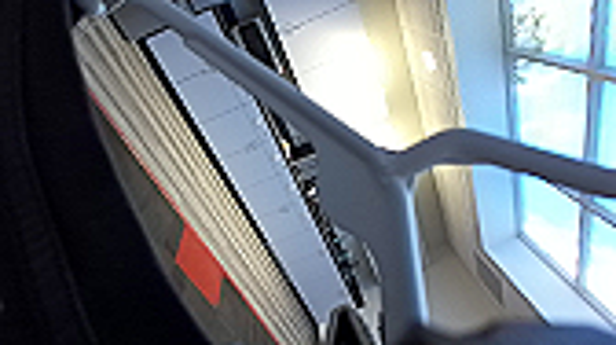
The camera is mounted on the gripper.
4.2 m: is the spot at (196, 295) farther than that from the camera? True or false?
False
